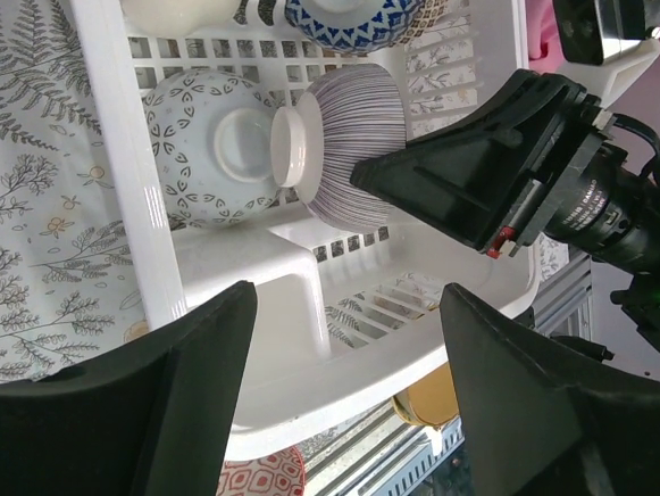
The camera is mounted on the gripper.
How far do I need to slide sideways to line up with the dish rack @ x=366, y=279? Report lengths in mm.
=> 13 millimetres right
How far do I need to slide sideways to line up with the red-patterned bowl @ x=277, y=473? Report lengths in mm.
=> 58 millimetres left
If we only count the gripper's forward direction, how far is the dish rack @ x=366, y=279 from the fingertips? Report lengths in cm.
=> 16.0 centimetres
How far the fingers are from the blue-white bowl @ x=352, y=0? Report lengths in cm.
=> 22.7 centimetres
